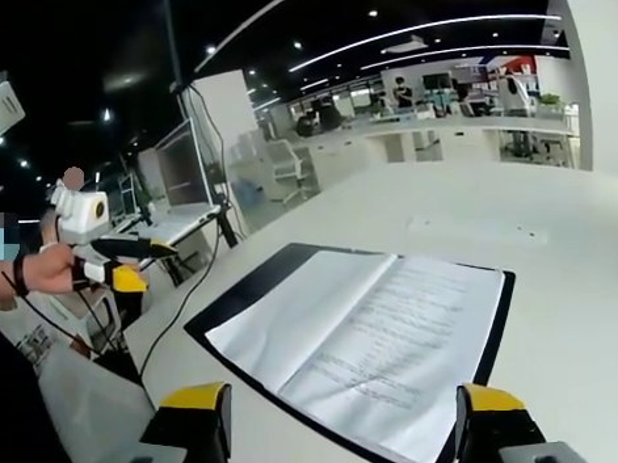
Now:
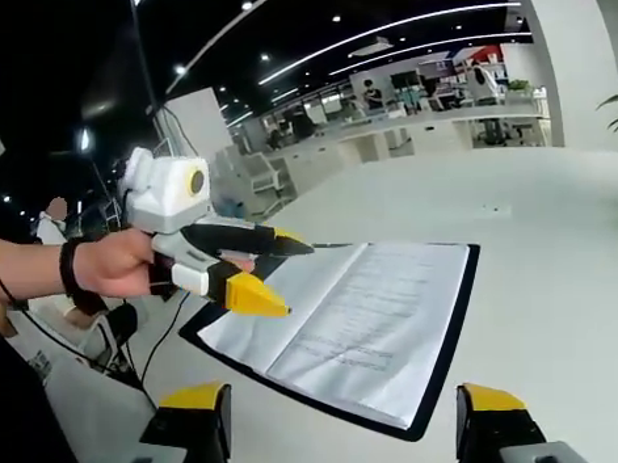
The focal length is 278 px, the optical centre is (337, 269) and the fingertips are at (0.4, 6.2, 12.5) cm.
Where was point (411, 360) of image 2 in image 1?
[438, 400]
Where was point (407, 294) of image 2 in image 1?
[438, 321]
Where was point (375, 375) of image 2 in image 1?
[400, 414]
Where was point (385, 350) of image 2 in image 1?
[411, 385]
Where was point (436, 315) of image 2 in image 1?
[467, 350]
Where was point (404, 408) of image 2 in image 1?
[427, 453]
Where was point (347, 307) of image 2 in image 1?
[371, 328]
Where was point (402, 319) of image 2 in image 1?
[431, 350]
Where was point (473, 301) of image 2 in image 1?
[505, 336]
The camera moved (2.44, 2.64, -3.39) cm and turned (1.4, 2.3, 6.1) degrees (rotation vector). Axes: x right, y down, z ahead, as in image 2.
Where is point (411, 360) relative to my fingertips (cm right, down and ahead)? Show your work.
In image 1: (438, 400)
Lens distortion: too large to triangulate
Depth ≈ 26.1 cm
Right of the camera ≈ 7.4 cm
Down from the camera ≈ 9.1 cm
Offset = (right, down, depth) − fingertips = (7.4, 9.1, 26.1) − (0.4, 6.2, 12.5) = (7.0, 2.9, 13.6) cm
Is that point where the fingertips would close? no
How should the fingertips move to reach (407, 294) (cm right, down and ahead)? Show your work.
In image 1: (438, 321)
Lens distortion: too large to triangulate
Depth ≈ 35.4 cm
Right of the camera ≈ 9.2 cm
Down from the camera ≈ 3.3 cm
Offset = (right, down, depth) − fingertips = (9.2, 3.3, 35.4) − (0.4, 6.2, 12.5) = (8.8, -2.9, 22.9) cm
Is that point where the fingertips would close? no
